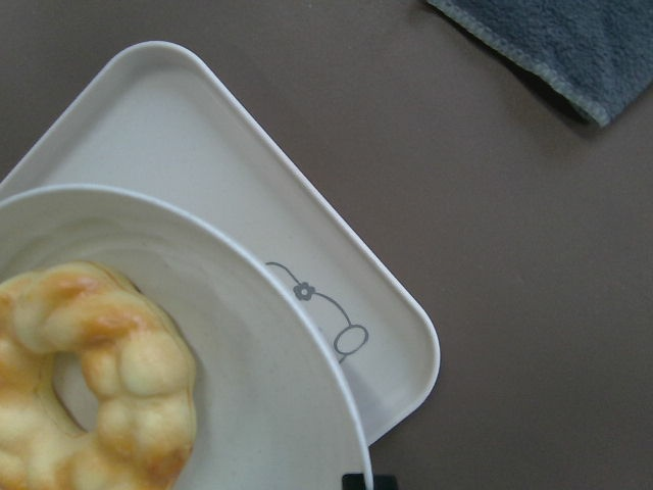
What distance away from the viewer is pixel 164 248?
0.623 ft

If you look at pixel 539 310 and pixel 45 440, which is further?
pixel 539 310

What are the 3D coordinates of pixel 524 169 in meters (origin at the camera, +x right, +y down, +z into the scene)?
(0.091, -0.034, 0.218)

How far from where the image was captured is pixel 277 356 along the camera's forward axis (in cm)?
18.3

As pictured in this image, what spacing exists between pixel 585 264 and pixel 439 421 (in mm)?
102

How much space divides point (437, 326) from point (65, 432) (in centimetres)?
17.1

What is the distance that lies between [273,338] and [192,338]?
0.041 meters

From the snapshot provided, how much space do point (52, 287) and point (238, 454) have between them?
10.2 centimetres

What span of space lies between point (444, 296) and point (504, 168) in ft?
0.218

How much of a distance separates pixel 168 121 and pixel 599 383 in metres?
0.246

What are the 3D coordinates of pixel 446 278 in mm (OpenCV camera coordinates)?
(57, 17, 228)

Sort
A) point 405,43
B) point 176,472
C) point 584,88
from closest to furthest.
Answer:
point 176,472 < point 584,88 < point 405,43

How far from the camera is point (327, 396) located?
0.564 feet

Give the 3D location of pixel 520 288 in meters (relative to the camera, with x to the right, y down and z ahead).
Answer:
(0.091, 0.021, 0.223)

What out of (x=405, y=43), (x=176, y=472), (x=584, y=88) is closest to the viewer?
(x=176, y=472)

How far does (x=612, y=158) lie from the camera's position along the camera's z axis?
0.696 ft

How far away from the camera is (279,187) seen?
235 mm

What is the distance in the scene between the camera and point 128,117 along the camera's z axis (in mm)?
244

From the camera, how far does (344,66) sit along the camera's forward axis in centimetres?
22.7

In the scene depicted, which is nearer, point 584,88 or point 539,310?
point 584,88

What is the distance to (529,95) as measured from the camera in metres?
0.215

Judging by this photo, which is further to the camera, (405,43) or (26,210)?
(405,43)

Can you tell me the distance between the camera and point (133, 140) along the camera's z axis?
9.62 inches
